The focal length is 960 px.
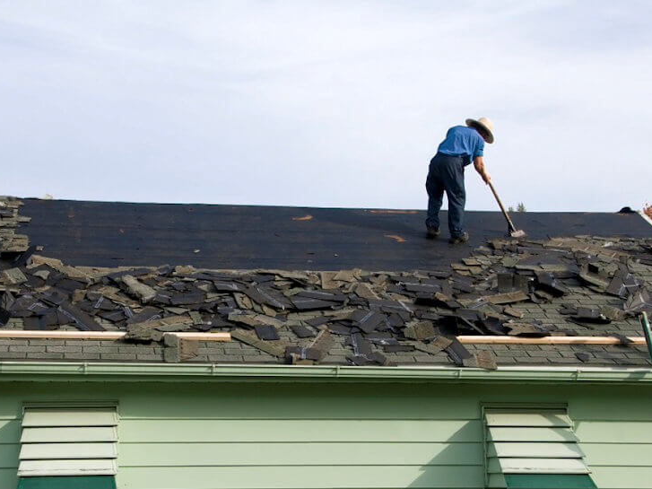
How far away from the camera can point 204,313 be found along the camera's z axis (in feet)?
31.6

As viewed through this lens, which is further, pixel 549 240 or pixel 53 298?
pixel 549 240

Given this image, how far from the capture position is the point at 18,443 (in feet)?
26.9

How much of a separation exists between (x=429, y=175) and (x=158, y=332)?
17.6 feet

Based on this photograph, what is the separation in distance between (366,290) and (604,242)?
4040mm

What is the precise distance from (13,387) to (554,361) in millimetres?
4897

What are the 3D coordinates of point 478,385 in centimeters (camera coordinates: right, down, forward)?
(141, 130, 889)

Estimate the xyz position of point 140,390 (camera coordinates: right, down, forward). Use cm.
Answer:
(-164, 129, 849)

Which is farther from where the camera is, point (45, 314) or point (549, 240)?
point (549, 240)

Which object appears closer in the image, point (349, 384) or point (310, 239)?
point (349, 384)

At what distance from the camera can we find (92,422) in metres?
8.29

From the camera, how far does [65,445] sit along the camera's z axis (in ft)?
26.9

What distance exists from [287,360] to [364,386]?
0.75m

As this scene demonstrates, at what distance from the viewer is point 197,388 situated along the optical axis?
8563mm

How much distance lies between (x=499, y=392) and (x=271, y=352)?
85.3 inches

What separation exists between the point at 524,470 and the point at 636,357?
65.9 inches

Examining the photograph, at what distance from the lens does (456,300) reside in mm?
10482

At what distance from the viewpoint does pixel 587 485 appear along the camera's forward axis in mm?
8531

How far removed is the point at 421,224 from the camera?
13585 mm

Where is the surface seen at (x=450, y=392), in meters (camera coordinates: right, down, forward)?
(1.15, 1.37, 8.88)

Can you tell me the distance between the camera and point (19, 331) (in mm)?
8723
